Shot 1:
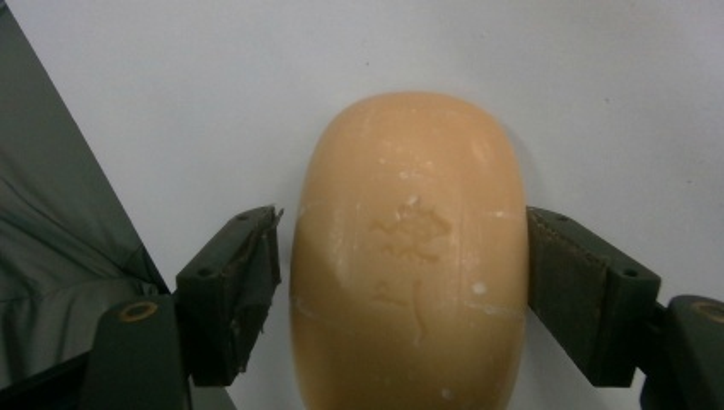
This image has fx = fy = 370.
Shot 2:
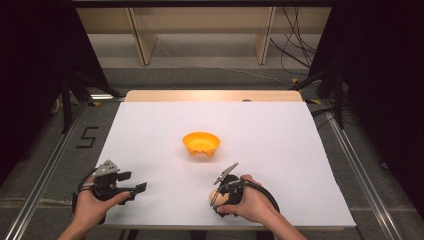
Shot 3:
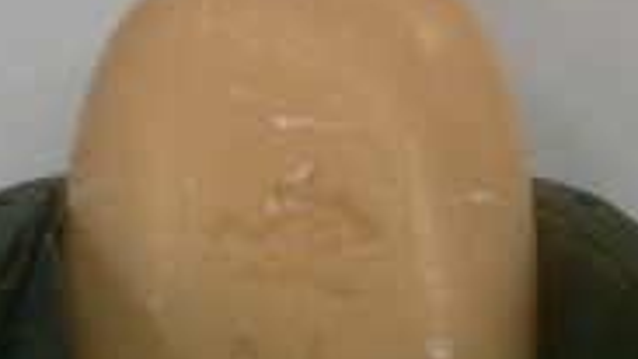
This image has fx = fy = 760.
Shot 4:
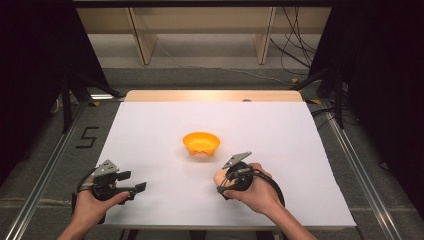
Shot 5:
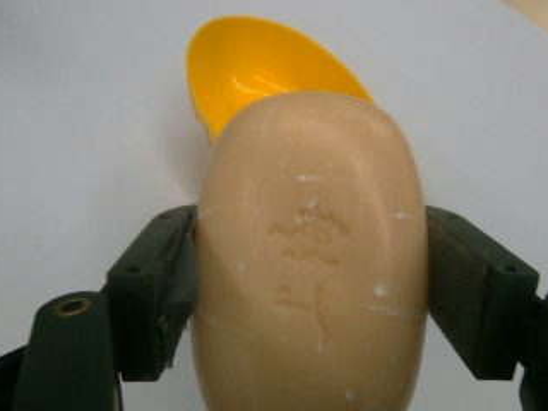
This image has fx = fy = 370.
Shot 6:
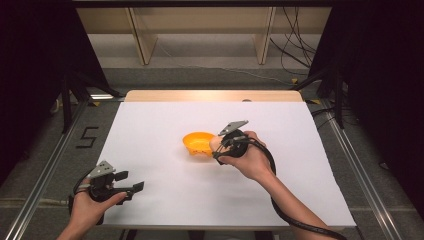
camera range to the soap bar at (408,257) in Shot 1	0.075 metres
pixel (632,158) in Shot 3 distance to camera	0.161 metres
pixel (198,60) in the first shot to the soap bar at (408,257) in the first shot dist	0.101 metres
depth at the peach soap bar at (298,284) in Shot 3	0.079 metres
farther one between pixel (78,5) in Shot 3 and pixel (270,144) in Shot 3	Pixel (78,5) in Shot 3
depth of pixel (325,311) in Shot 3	0.079 metres
